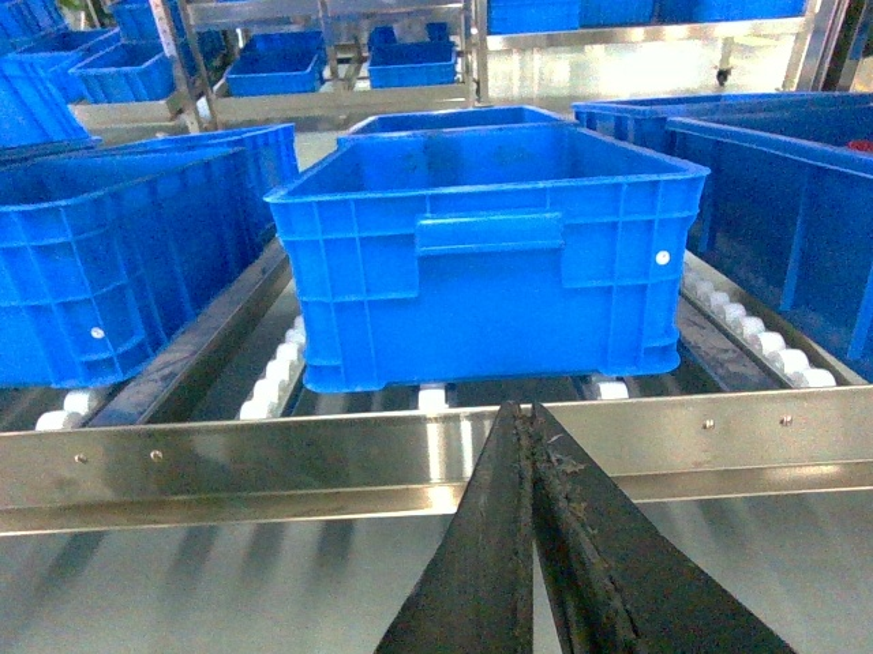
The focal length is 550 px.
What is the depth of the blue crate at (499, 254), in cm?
41.2
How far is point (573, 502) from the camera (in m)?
0.07
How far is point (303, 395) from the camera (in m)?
0.50
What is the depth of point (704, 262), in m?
0.75
